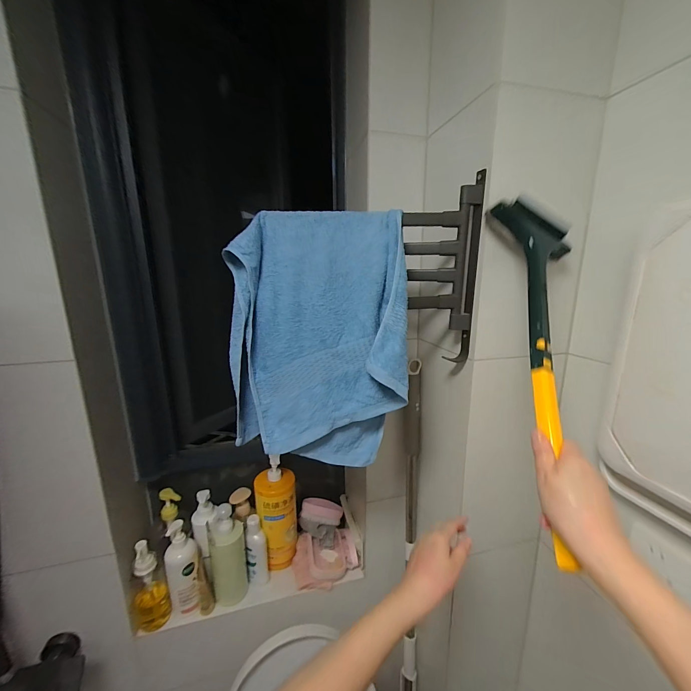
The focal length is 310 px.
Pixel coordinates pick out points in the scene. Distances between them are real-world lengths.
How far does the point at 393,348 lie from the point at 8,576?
0.828m

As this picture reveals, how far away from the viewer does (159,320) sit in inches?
28.77

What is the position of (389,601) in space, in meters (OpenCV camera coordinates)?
(0.050, 0.291, 0.357)

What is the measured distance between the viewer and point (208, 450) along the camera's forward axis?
86.5cm

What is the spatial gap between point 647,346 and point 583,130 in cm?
33.5

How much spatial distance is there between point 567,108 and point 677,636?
1.987 feet

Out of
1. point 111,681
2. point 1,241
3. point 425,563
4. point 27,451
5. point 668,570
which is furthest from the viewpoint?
point 111,681

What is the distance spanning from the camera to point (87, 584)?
670 mm

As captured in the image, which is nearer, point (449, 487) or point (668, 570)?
point (668, 570)

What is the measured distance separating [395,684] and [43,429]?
111.4cm

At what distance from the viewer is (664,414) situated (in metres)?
0.398

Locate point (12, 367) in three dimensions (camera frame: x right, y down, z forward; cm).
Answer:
(-53.4, 3.6, 50.3)

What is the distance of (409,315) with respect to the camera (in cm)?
68.5

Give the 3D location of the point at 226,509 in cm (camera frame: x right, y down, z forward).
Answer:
(-27.6, 37.9, 72.6)

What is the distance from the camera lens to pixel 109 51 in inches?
23.11

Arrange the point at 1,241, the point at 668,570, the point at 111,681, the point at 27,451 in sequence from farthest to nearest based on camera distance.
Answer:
the point at 111,681 > the point at 27,451 > the point at 1,241 > the point at 668,570

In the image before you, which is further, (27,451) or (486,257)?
(27,451)

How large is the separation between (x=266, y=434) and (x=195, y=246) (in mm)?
674

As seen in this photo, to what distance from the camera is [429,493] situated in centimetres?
70.6

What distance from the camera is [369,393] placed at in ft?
1.488

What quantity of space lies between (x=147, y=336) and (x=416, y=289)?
60.6cm

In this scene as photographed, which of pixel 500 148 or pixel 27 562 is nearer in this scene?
pixel 500 148

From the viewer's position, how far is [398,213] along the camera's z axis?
1.534 ft
